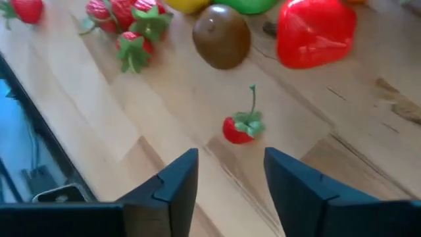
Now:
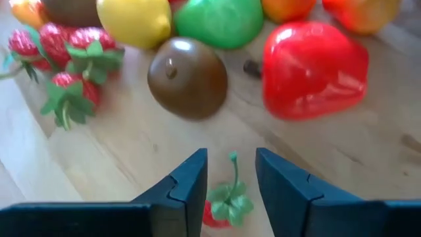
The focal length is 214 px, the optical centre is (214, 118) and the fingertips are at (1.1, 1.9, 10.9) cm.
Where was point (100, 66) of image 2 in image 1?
[155, 28]
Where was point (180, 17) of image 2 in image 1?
out of view
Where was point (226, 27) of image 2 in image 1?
out of view
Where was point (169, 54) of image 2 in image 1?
[209, 15]
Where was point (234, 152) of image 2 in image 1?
[254, 83]
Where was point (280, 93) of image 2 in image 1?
[289, 47]
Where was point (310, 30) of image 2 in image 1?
out of view
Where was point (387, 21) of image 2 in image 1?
out of view
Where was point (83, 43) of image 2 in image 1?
[144, 7]
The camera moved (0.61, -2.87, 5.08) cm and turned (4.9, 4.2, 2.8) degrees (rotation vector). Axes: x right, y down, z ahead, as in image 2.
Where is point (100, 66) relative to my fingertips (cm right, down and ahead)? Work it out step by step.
Same point in image 1: (155, 28)
Lens distortion: small
Corrected for the turn = (155, 28) rotated by (-4.9, -4.2, -2.8) degrees = (136, 50)
Disparity in x = 136 - 100 = 36 px
Pixels from centre = 136 - 214 = -78 px
Depth = (focal length · move right - pixels from centre · move ahead) / disparity = (214 · 0.61 - (-78) · 5.08) / 36 = (130.54 - (-396.24)) / 36 = 526.78 / 36 = 14.6 cm
Right of the camera = (x - centre x) · depth / focal length = (100 - 214) · 14.6 / 214 = -7.8 cm
Down from the camera = (y - centre y) · depth / focal length = (66 - 118) · 14.6 / 214 = -3.5 cm
Offset = (right, down, depth) - fingertips = (-7.8, -3.5, 14.6) - (1.1, 1.9, 10.9) = (-8.9, -5.4, 3.7) cm
If I closed now, would that point be between the fingertips? no
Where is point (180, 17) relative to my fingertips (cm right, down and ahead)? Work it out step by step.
Same point in image 1: out of view, so can't triangulate
Depth by eye ≈ 13.8 cm
Right of the camera = (x - centre x) · depth / focal length = (180 - 214) · 13.8 / 214 = -2.2 cm
Down from the camera = (y - centre y) · depth / focal length = (17 - 118) · 13.8 / 214 = -6.5 cm
Offset = (right, down, depth) - fingertips = (-2.2, -6.5, 13.8) - (1.1, 1.9, 10.9) = (-3.3, -8.4, 2.9) cm
If I closed now, would that point be between the fingertips? no
